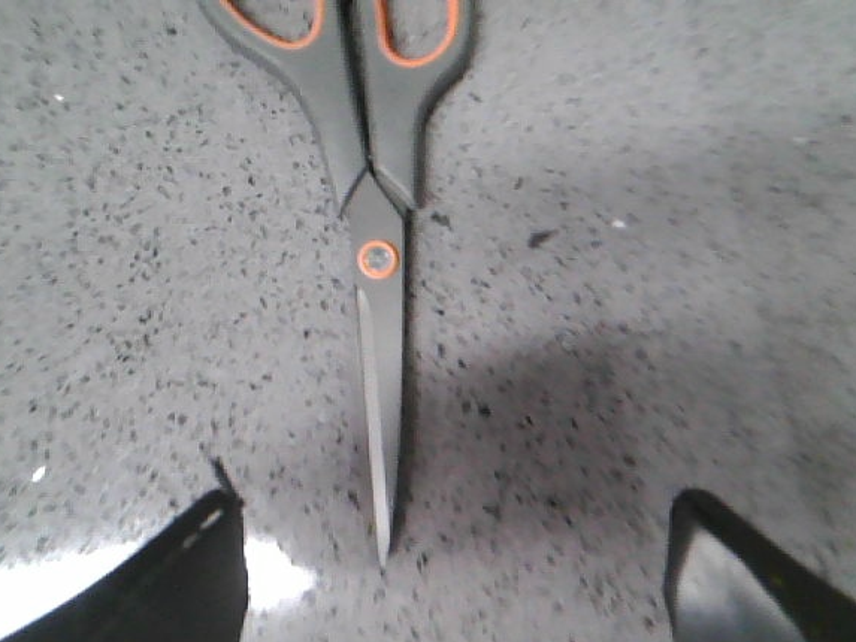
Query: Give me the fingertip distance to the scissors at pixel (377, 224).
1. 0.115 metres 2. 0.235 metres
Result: 1.
